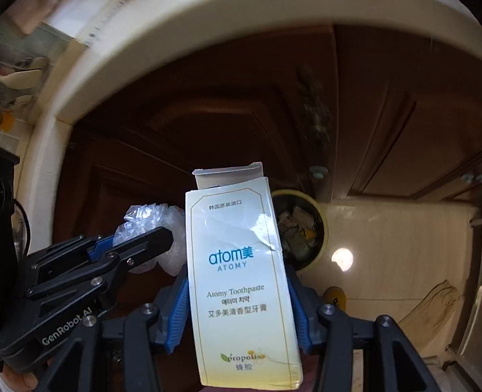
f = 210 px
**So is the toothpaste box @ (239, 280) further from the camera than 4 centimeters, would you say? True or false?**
True.

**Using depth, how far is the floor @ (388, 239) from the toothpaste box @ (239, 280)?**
76.5 centimeters.

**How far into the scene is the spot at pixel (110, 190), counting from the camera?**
32.4 centimeters.

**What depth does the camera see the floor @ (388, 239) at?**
61.7 centimeters.

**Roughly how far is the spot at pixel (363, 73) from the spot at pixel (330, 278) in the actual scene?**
71.2 centimeters.

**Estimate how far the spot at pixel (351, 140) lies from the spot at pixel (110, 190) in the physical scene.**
40.7 centimeters.

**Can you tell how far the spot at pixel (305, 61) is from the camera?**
13.2 centimeters.

